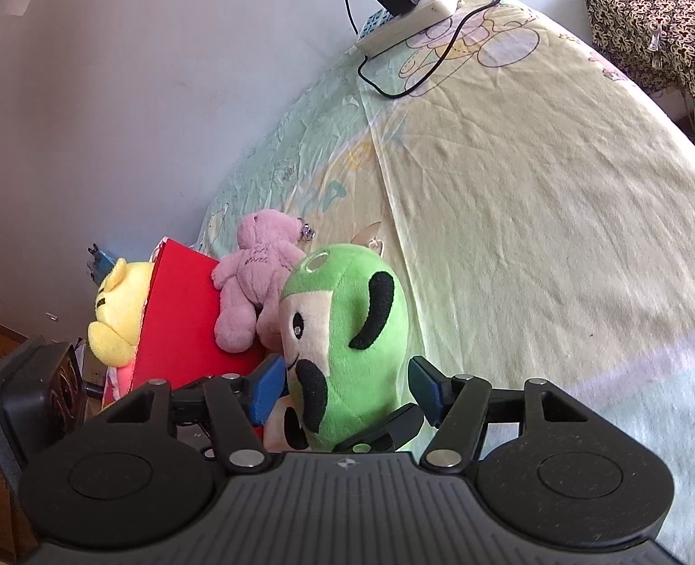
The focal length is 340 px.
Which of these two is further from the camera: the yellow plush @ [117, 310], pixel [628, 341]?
The yellow plush @ [117, 310].
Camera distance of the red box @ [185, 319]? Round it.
About 28 centimeters.
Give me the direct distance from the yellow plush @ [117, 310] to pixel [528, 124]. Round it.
About 35 centimeters.
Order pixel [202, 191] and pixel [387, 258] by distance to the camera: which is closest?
Pixel [387, 258].
